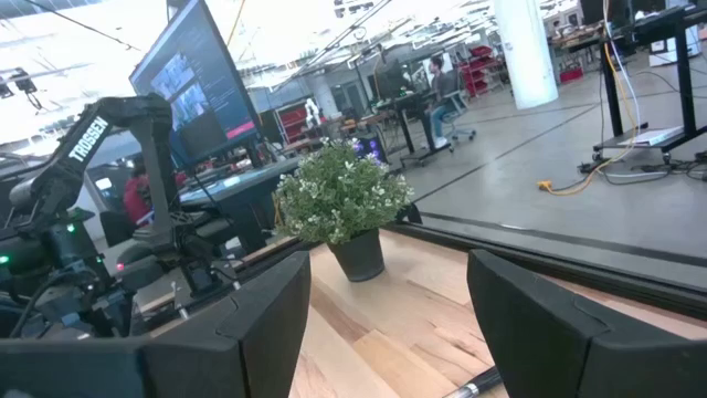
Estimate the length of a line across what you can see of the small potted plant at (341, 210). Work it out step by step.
Real size ≈ 14.3 cm
Edge pixels: (320, 241), (377, 161)
Apparent size = sqrt((377 - 320)^2 + (241 - 161)^2) = 98 px
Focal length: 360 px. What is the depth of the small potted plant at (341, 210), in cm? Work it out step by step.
Depth = focal length * real size / apparent size = 360 * 14.3 / 98 = 52.5 cm
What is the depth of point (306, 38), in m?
4.824
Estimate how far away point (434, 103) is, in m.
5.149
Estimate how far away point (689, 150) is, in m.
2.550
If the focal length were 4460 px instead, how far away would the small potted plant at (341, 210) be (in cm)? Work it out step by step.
Depth = focal length * real size / apparent size = 4460 * 14.3 / 98 = 650.8 cm
